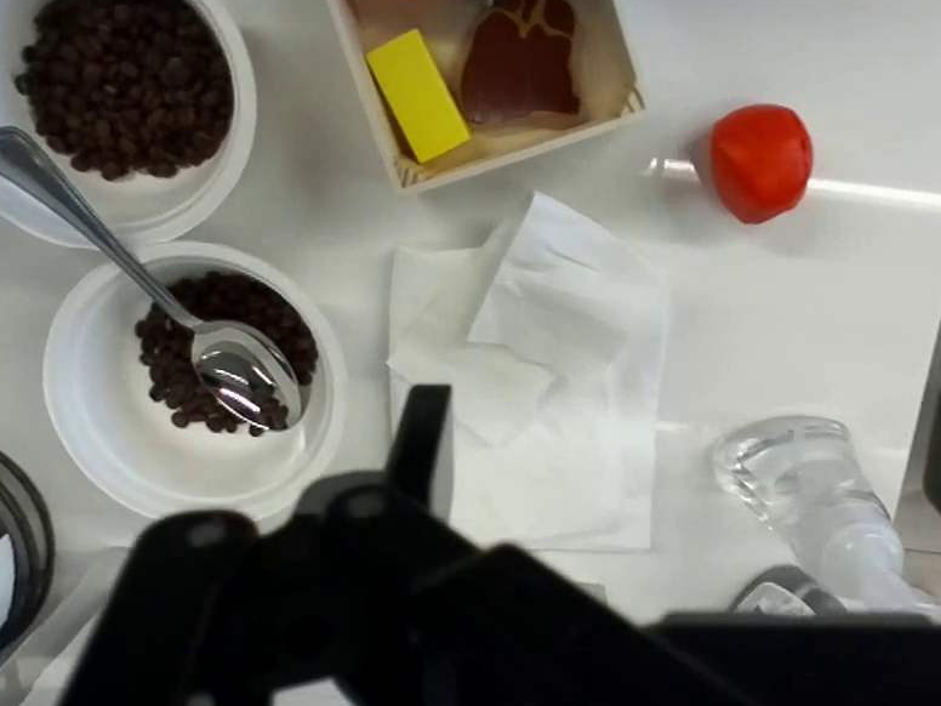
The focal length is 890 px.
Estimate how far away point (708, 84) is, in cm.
47.9
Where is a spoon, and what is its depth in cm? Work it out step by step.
Pixel: (124, 257)
Endpoints: (5, 126), (293, 423)
Size in pixels = sqrt((293 - 5)**2 + (423 - 126)**2) = 414 px
True size ~ 20.6 cm
Depth = focal length * true size / size in pixels = 890 * 20.6 / 414 = 44.3 cm
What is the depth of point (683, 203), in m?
0.49
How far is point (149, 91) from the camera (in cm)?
46.1
